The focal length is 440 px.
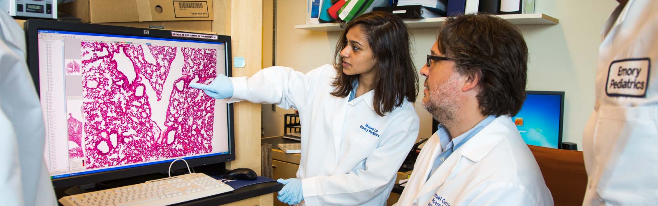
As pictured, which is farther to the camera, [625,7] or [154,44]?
[154,44]

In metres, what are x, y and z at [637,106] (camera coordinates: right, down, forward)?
(0.31, 0.00, 0.44)

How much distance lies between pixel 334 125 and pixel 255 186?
0.38 m

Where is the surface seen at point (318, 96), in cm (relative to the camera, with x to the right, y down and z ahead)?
(-4, -2, 163)

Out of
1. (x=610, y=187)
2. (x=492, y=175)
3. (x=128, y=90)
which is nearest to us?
(x=610, y=187)

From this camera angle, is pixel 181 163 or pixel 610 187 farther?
pixel 181 163

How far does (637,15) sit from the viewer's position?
1.54 feet

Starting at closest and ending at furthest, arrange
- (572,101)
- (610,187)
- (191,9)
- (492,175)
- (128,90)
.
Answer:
(610,187) → (492,175) → (128,90) → (191,9) → (572,101)

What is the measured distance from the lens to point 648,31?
0.44 meters

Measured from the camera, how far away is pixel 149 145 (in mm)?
1259

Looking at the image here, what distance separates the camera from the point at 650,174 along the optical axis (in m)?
0.44

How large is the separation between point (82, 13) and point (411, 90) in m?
1.24

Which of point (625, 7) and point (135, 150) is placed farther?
point (135, 150)

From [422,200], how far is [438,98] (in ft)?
0.90

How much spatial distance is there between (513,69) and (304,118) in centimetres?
78

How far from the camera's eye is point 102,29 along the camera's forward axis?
114 cm

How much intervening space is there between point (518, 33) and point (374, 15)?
54 cm

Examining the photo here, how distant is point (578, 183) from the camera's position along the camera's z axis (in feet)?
3.81

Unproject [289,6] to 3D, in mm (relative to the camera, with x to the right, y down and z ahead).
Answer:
(-292, -706, 3270)

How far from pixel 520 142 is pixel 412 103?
0.57 metres

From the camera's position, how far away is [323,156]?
5.16 feet

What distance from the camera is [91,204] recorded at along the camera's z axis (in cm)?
106

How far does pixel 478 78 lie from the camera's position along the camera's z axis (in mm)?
1163
